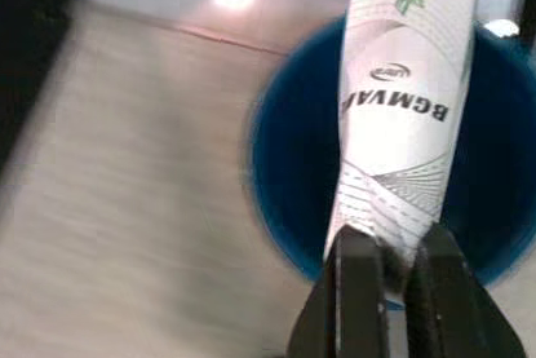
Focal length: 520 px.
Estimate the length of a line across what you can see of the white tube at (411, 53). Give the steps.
True span ≈ 3.3 cm
Edges: (342, 46), (468, 60)
Span in pixels = √((468 − 342)² + (60 − 46)²) = 127 px
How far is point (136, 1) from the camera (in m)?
0.98
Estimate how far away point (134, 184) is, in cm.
88.5
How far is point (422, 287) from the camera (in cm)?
8.8
